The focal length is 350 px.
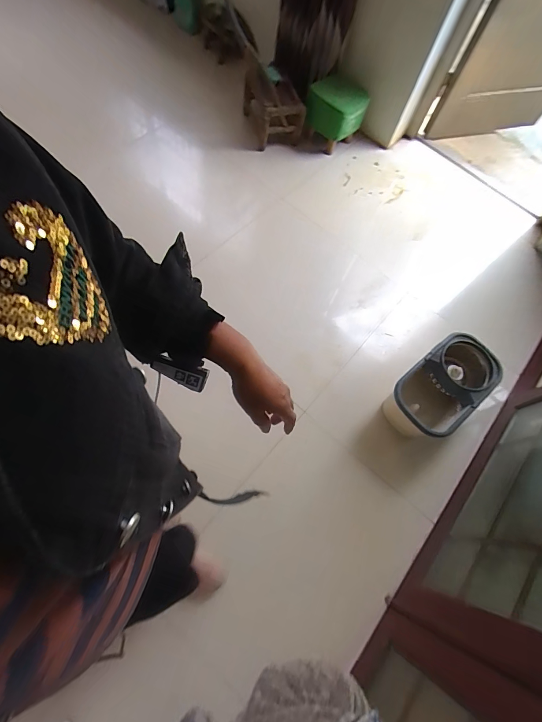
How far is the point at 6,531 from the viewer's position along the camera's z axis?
119 mm

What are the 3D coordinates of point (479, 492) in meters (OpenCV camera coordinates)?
(0.757, 0.477, 1.275)

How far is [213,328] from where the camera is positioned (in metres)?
0.402

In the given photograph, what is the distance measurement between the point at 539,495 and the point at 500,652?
0.557 meters

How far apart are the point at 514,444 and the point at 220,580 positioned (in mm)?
1128

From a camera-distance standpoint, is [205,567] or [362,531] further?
[362,531]

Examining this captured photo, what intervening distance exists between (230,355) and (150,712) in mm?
1032

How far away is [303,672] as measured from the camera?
305 millimetres

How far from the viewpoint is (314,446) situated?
141.5cm

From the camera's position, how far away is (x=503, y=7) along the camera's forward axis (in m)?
1.684

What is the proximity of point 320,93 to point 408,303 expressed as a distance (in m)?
1.128

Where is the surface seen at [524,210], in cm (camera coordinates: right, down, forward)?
(147.0, -87.6, 204.1)

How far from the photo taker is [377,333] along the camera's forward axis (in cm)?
159.2

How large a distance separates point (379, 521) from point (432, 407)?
48.7 centimetres

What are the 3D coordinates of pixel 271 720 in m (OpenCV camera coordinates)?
(0.000, 0.278, 0.271)

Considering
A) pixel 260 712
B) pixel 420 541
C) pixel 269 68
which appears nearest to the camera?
pixel 260 712

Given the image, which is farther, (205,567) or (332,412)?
(332,412)

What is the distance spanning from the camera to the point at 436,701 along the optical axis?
3.008 feet

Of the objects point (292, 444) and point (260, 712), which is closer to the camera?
point (260, 712)

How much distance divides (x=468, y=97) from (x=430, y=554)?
2340 mm

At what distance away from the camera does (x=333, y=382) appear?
1.469 m

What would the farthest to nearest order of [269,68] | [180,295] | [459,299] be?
[459,299] > [269,68] > [180,295]

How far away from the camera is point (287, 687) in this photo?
0.295 metres
